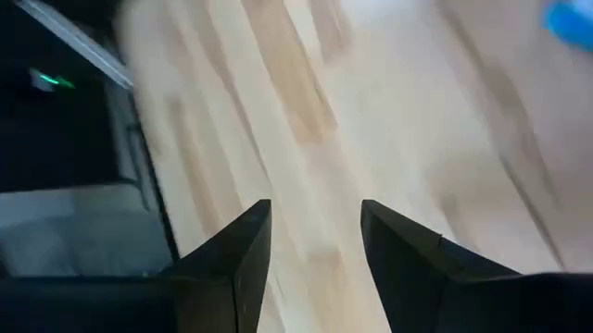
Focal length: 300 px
<question>depth of the spot at pixel (167, 161)
Give it in inches.</question>
<answer>about 16.3 inches</answer>
<question>Say how far the spot at pixel (167, 161) is from the spot at pixel (187, 243). Give it in inches.</question>
<answer>about 4.6 inches</answer>
<question>Tell me the distance from the viewpoint to the spot at pixel (190, 84). Give it in inches.</question>
<answer>about 14.7 inches</answer>
<question>7 inches — is the spot at pixel (187, 116) closer than that to the camera?</question>
<answer>no</answer>
